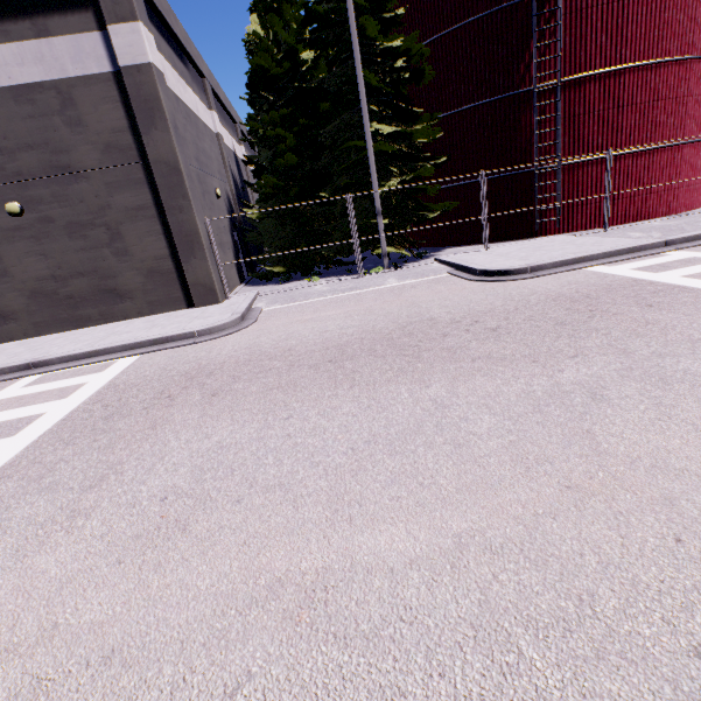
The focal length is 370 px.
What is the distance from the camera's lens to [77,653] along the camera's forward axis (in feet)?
8.53

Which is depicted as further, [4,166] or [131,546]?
[4,166]

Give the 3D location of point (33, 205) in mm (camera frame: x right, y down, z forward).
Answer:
(-10263, -4692, 12210)

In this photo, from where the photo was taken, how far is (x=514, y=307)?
8076mm

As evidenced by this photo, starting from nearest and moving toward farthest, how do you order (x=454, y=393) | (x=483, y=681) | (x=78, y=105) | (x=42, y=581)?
(x=483, y=681)
(x=42, y=581)
(x=454, y=393)
(x=78, y=105)

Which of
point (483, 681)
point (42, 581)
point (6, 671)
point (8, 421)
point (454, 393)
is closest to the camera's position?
point (483, 681)

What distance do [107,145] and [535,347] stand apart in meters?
13.8

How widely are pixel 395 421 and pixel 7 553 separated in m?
4.06

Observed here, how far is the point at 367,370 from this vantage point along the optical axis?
6.24 metres

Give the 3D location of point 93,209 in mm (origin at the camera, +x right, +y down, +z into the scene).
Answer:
(-8469, -4672, 12422)

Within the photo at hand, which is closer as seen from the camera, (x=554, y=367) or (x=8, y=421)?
(x=554, y=367)

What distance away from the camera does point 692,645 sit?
2.00m

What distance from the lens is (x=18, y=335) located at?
13.4 meters

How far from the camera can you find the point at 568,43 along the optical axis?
14.2 m

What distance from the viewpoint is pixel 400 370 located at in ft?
19.7

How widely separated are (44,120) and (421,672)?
16183mm

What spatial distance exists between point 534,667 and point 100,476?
4783mm

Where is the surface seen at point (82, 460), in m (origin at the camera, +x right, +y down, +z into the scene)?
(-3.57, 1.46, 5.09)

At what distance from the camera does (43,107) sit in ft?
37.4

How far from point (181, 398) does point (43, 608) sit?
3.75 m

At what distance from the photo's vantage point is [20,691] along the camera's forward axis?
2445mm

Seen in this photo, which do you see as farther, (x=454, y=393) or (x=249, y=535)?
(x=454, y=393)

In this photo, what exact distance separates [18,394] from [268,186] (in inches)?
469
